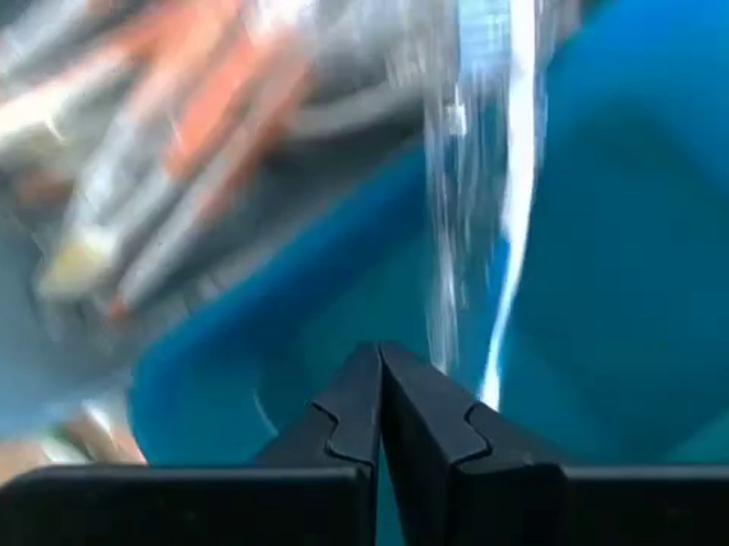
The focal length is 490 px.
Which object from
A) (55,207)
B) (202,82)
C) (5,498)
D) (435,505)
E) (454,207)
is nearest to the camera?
(5,498)

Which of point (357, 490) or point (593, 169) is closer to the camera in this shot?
point (357, 490)

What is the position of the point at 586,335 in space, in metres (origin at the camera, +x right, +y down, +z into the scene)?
(0.074, 0.021, 0.168)

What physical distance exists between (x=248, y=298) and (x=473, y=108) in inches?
2.73

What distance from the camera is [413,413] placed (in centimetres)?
7.4

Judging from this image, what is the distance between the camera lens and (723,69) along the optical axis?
0.139m

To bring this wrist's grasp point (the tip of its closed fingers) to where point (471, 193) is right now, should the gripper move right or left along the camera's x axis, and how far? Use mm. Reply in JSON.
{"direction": "right", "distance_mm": 20}

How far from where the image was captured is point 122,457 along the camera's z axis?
6.67 inches

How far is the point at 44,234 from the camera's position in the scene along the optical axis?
17.1cm

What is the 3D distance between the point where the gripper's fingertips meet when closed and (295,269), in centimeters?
3.4

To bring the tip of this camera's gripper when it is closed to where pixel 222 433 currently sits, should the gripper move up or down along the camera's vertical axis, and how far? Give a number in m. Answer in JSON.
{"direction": "down", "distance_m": 0.029}

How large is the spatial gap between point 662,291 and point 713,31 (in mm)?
78

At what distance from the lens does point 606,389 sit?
0.540 ft

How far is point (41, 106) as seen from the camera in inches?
6.05

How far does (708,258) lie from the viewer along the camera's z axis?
0.167 meters

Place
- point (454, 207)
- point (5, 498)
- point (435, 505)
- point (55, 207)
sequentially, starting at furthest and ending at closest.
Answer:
point (55, 207), point (454, 207), point (435, 505), point (5, 498)

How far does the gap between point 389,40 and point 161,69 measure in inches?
2.67

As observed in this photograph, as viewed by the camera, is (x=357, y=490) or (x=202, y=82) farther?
(x=202, y=82)

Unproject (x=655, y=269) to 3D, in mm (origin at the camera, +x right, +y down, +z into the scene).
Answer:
(97, -1, 169)

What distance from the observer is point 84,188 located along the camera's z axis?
0.160 meters

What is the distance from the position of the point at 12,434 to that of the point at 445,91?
0.395 feet

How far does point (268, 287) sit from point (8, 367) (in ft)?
0.247

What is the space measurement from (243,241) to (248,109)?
0.048 m

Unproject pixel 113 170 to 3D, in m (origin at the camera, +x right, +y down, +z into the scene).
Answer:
(-0.081, -0.033, 0.154)

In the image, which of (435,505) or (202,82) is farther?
(202,82)

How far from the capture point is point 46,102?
153mm

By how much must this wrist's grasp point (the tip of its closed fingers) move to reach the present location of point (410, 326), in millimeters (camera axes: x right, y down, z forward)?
(11, 0, 64)
